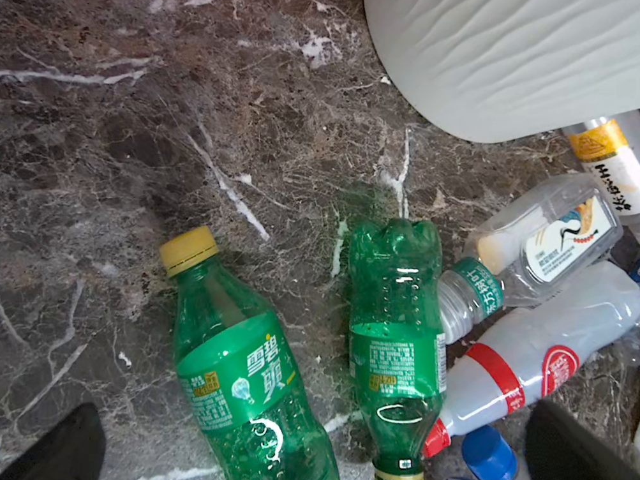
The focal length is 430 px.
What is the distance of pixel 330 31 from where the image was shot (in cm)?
32.4

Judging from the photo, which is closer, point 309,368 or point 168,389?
point 168,389

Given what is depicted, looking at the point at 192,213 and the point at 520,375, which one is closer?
the point at 192,213

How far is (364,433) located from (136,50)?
11.33 inches

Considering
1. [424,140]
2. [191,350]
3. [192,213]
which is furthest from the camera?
[424,140]

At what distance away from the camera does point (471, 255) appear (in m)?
0.338

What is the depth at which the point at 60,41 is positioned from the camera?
25.1cm

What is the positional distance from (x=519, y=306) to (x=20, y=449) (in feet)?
1.094

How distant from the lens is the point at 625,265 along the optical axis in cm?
43.8

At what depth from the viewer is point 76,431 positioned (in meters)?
0.088

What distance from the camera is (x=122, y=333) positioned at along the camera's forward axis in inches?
10.27

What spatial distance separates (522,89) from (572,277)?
14.2 cm

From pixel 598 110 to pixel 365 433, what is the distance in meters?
0.255

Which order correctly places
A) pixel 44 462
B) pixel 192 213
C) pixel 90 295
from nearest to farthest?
1. pixel 44 462
2. pixel 90 295
3. pixel 192 213

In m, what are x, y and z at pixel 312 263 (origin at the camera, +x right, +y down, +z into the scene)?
(-0.006, 0.013, 0.309)

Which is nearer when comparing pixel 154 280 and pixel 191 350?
pixel 191 350

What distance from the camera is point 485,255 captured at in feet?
1.073

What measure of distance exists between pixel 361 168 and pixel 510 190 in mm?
150

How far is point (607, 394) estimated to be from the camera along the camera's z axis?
0.416 metres

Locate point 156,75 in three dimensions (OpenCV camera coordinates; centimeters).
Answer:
(-10.9, -10.3, 27.3)

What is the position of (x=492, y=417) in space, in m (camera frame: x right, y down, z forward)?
(0.117, 0.110, 0.313)

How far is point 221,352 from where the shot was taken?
0.226 metres

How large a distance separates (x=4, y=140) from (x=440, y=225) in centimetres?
30.5
